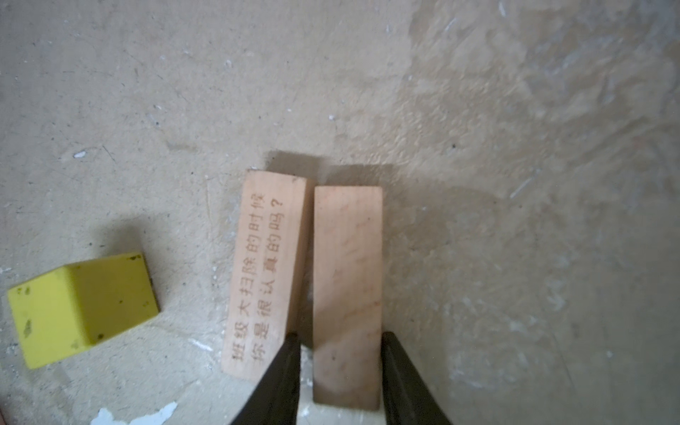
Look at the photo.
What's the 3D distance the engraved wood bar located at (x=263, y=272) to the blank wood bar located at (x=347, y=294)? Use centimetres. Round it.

It's about 3 cm.

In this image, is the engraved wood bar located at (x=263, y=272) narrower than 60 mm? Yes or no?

yes

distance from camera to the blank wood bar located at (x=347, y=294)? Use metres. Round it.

I'd say 0.08 m.

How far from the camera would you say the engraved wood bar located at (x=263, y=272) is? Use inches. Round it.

Depth: 4 in.

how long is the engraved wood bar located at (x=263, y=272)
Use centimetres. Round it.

7 cm.

